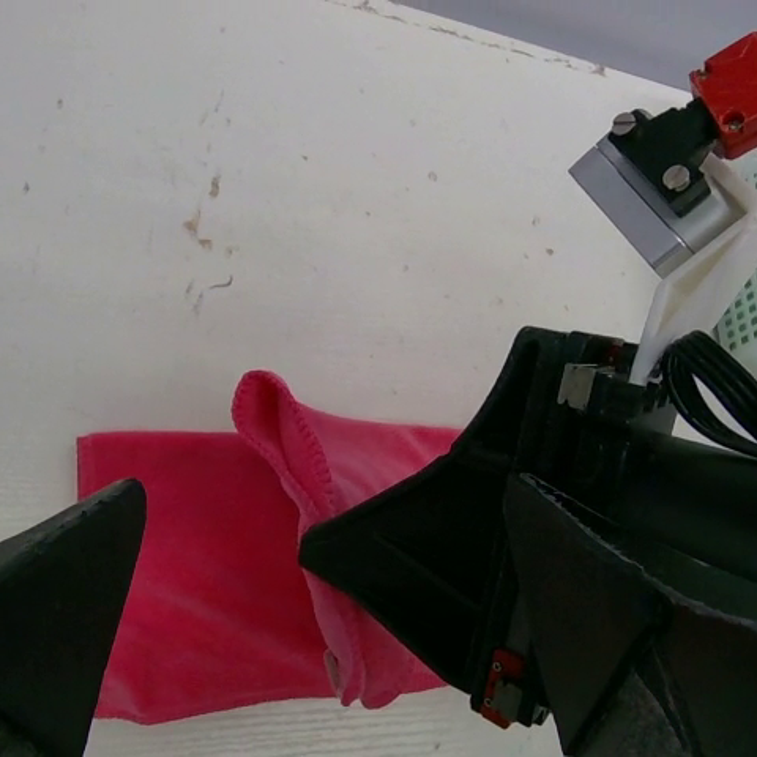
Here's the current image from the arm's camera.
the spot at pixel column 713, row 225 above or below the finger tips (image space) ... above
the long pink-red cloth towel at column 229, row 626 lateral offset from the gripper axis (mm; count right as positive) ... -58
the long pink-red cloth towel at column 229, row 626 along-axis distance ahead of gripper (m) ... 0.04
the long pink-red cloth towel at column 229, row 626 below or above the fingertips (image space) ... below
